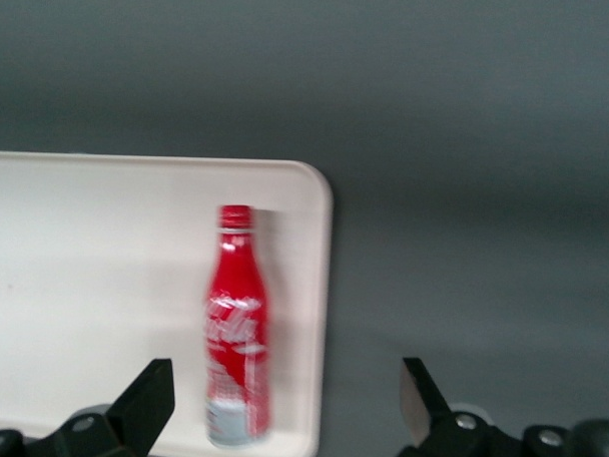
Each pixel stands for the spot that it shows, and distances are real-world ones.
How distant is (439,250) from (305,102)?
177mm

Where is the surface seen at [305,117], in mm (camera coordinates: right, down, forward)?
(0, -100, 350)

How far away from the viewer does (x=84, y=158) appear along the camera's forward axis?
37.7 centimetres

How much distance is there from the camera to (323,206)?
13.54 inches

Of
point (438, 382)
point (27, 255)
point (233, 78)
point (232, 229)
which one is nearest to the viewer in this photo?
point (232, 229)

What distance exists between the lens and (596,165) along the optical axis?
31.9cm

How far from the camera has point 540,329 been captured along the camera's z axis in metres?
0.322

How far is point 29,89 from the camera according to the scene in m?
0.386

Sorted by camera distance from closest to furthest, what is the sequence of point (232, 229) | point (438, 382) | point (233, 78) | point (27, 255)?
1. point (232, 229)
2. point (438, 382)
3. point (233, 78)
4. point (27, 255)

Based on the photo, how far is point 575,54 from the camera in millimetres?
320

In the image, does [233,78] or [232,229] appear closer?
[232,229]

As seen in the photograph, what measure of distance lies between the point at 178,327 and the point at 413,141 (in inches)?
10.76

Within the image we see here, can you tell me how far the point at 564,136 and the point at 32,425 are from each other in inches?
22.12

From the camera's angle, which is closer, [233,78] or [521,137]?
[521,137]

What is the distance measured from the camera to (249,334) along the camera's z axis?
303mm

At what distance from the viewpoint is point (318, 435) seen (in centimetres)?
34.3

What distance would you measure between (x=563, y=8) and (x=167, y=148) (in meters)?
0.366

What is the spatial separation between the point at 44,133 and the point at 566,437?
1.502 feet

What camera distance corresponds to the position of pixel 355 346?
342 mm

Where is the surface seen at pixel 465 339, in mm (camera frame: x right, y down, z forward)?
(139, 95, 329)

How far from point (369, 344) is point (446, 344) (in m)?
0.066

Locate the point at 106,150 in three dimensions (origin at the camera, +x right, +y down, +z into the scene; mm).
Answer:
(-192, -75, 374)

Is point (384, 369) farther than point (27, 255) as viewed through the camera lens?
No
